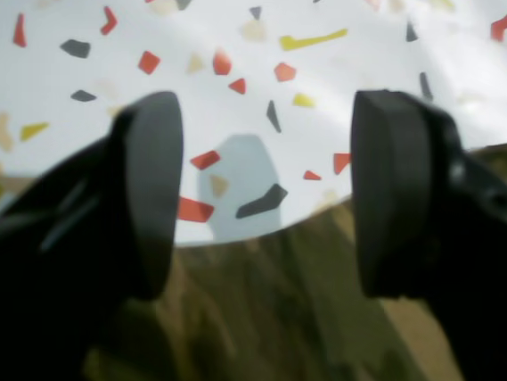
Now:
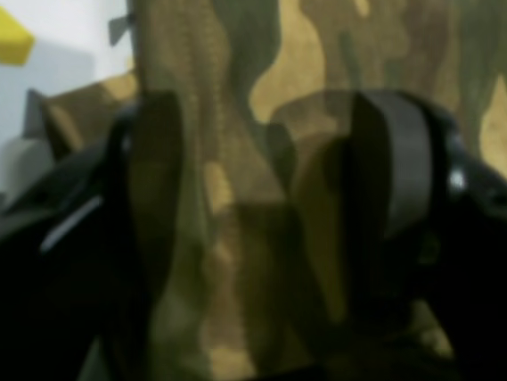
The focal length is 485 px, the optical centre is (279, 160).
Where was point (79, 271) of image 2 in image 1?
on the gripper
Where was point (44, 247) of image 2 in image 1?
on the gripper
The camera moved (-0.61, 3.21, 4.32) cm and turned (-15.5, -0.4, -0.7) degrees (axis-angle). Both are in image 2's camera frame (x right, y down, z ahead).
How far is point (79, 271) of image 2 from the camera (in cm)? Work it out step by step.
Match in image 1: it moves with the camera, so can't triangulate
Depth by eye: about 8.1 cm
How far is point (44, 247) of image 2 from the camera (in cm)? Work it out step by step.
Match in image 1: it moves with the camera, so can't triangulate
Depth by eye: about 7.2 cm
